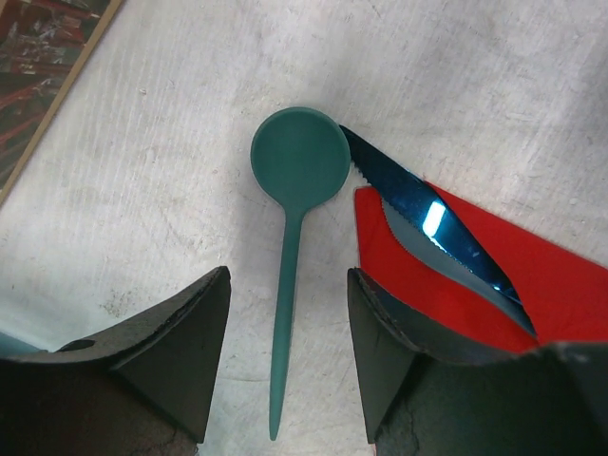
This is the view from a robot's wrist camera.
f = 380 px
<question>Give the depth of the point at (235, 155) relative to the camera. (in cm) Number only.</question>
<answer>16.9</answer>
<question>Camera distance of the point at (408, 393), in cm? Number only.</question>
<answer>6.7</answer>
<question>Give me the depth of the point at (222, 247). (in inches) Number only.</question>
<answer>7.1</answer>
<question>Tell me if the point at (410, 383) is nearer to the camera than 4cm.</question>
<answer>no</answer>
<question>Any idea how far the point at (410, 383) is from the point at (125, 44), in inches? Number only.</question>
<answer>6.7</answer>
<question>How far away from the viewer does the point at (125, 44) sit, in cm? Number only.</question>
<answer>15.9</answer>
